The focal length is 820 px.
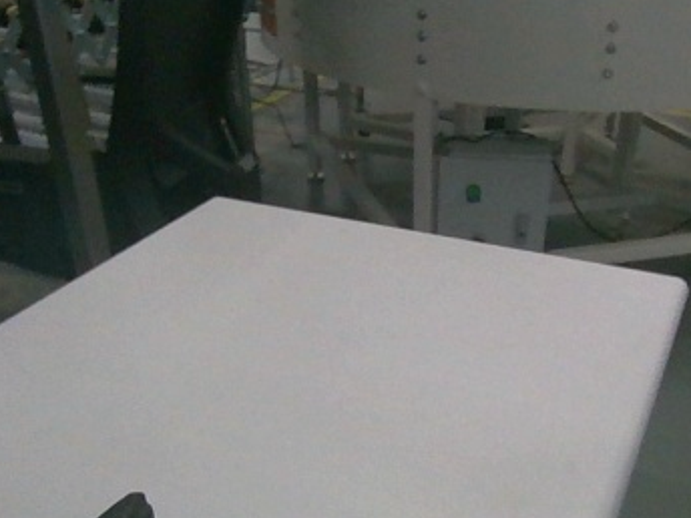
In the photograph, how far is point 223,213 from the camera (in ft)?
2.810

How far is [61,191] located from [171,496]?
0.788 m

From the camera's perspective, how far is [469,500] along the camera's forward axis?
45.2 centimetres

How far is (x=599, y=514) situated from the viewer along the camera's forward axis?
0.435m

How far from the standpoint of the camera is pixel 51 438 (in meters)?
0.529

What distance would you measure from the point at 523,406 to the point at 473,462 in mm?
68

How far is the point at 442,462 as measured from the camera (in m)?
0.486

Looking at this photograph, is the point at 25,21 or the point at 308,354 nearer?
the point at 308,354

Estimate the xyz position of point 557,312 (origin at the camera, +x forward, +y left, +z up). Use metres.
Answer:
(0.643, -0.171, -0.043)

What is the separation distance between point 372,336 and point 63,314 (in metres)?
0.253

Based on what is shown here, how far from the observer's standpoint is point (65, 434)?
1.743 ft

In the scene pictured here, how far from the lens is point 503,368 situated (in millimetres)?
574

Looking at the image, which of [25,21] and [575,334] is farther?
[25,21]

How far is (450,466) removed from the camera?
1.580 ft

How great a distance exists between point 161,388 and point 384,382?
0.509ft

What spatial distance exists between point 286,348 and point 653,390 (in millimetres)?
271

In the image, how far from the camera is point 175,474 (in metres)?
0.490

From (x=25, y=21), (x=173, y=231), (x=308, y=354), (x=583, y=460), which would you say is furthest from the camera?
(x=25, y=21)

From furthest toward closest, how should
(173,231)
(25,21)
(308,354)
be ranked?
(25,21)
(173,231)
(308,354)

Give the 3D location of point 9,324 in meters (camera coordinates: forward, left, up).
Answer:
(0.669, 0.265, -0.053)

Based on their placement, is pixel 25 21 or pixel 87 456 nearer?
pixel 87 456

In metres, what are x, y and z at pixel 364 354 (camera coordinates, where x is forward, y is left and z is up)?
(0.602, -0.015, -0.072)

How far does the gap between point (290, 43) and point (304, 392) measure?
1.526 m
